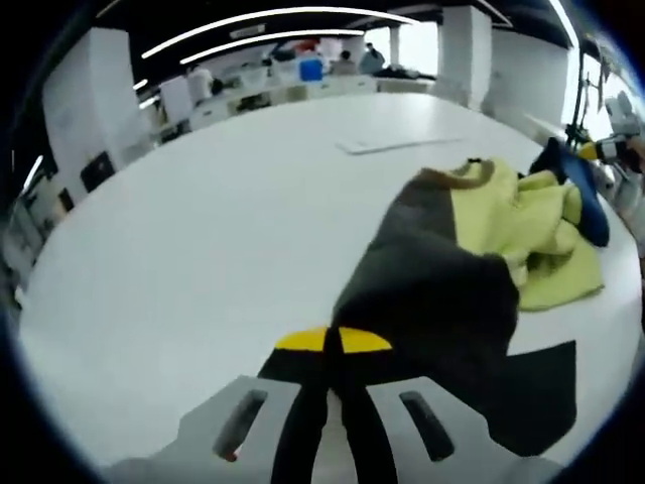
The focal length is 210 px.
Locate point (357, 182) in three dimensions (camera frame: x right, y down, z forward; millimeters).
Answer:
(31, -63, 239)

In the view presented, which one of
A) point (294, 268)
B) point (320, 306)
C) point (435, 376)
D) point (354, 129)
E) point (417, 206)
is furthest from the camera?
point (354, 129)

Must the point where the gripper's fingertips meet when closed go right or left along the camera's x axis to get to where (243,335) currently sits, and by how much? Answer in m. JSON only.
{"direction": "left", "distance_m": 0.055}

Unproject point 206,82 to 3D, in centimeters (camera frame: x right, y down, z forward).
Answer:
(-218.3, -271.1, 253.6)

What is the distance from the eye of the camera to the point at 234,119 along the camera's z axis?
24.13 inches

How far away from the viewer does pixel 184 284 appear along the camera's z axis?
15.2cm

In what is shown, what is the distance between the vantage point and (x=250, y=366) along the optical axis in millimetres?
107

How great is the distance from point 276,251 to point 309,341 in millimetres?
95

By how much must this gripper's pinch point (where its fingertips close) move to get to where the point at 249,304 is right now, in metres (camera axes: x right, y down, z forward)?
(-0.055, -0.003, 0.015)

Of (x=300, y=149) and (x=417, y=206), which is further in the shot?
(x=300, y=149)

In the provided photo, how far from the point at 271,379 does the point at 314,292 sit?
8.1 cm

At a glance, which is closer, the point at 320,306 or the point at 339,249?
the point at 320,306

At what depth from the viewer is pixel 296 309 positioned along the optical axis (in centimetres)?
13.5

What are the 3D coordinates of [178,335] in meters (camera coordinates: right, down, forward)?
(-0.114, 0.075, 0.119)

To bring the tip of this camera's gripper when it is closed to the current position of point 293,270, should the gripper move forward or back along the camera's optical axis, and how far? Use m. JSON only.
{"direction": "forward", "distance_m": 0.033}

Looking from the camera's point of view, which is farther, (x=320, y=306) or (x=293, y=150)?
(x=293, y=150)

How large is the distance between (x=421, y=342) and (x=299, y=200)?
175mm

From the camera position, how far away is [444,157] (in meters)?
0.283

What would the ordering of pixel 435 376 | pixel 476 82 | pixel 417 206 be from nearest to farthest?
pixel 435 376
pixel 417 206
pixel 476 82

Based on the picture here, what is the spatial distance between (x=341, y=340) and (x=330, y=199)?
0.501 ft

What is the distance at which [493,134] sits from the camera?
0.412m

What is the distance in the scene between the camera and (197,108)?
1.525 m

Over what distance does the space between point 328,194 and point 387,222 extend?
0.256 feet

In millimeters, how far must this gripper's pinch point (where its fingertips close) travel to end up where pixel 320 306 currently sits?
13

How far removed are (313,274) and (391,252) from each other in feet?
0.188

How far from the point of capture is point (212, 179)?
0.933 ft

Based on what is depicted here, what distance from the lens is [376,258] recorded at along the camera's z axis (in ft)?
0.467
